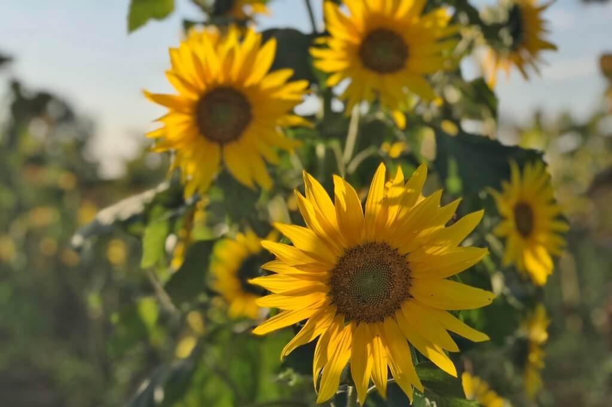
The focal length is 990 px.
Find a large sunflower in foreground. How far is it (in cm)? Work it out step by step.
Pixel: (373, 281)
Edge pixels: (314, 378), (438, 191)
Size in pixels = sqrt((438 - 314)^2 + (378 - 191)^2) = 224 px
Real size: about 13.5 cm
Distance from the camera = focal length * real size / size in pixels = 990 * 13.5 / 224 = 59.7 cm
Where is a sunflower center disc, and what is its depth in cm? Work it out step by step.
Pixel: (370, 282)
Edge pixels: (337, 311), (402, 255)
Size in pixels = sqrt((402 - 337)^2 + (311 - 255)^2) = 86 px
Real size: about 5.2 cm
Distance from the camera = focal length * real size / size in pixels = 990 * 5.2 / 86 = 59.9 cm
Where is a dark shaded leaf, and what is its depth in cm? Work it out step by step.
Pixel: (477, 159)
Edge pixels: (435, 157), (541, 159)
Size in pixels = sqrt((541 - 435)^2 + (159 - 157)^2) = 106 px
Real size: about 8.3 cm
Distance from the camera = focal length * real size / size in pixels = 990 * 8.3 / 106 = 77.5 cm
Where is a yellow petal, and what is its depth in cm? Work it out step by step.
Pixel: (449, 295)
Edge pixels: (410, 289), (492, 300)
Size in pixels = sqrt((492 - 410)^2 + (300 - 289)^2) = 83 px
Real size: about 4.9 cm
Distance from the camera = focal length * real size / size in pixels = 990 * 4.9 / 83 = 58.4 cm
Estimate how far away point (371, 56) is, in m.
0.777
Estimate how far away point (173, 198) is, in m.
0.812
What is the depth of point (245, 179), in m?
0.763
